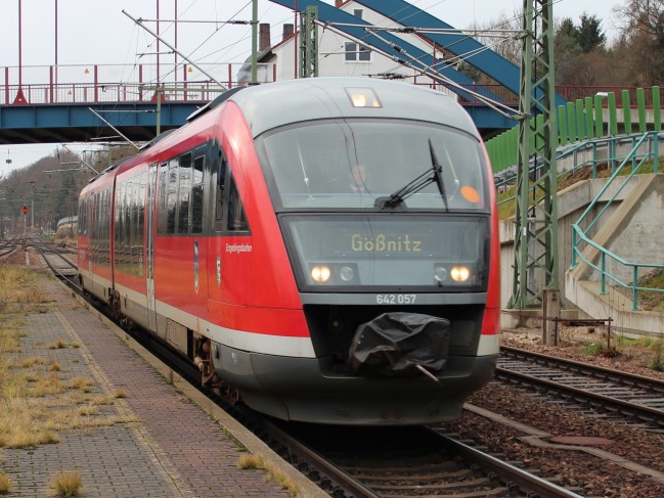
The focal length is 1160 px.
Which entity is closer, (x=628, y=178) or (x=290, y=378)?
(x=290, y=378)

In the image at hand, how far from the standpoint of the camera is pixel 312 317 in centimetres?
979

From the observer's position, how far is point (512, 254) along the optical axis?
93.8 feet

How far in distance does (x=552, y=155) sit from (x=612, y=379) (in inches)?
258

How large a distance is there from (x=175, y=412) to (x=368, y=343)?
323 cm

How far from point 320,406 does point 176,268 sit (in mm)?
4658

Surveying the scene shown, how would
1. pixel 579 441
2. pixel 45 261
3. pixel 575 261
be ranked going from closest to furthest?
pixel 579 441 < pixel 575 261 < pixel 45 261

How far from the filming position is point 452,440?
10732 millimetres

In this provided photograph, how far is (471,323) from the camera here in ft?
33.3

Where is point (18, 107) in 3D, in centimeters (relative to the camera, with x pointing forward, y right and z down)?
(4655, -1260, -568)

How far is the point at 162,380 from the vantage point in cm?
1463

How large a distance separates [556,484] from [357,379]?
5.92 ft

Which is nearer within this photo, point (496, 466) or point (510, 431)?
point (496, 466)

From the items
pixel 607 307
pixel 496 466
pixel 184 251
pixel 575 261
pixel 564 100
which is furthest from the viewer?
pixel 564 100

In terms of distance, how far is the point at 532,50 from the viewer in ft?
70.5

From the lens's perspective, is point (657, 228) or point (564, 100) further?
point (564, 100)

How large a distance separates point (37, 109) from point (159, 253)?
32413mm

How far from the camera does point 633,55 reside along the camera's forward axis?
77.6m

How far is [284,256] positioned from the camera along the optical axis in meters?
9.85

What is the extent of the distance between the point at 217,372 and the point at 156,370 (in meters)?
4.19

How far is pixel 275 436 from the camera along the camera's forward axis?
11.4 metres

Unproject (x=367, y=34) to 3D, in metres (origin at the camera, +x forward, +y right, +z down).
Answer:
(46.69, 1.42, -8.57)

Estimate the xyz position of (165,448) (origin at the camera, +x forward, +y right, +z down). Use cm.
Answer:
(986, -143, 171)
